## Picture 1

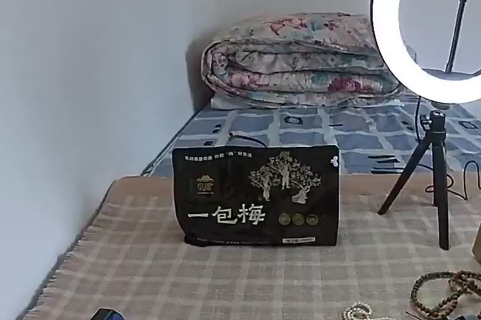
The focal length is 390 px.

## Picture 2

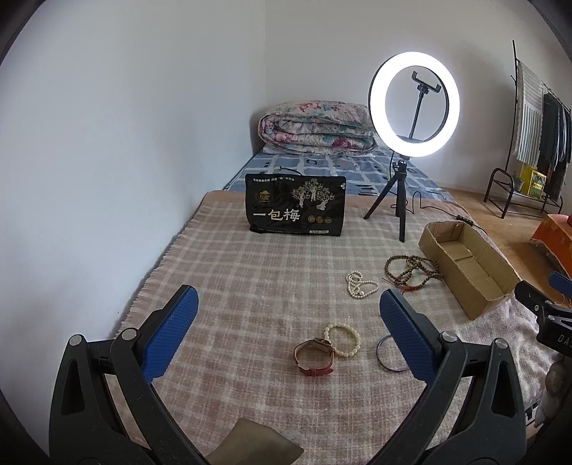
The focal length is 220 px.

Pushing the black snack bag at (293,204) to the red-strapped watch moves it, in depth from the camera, closer
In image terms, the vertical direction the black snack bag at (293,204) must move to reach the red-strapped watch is down.
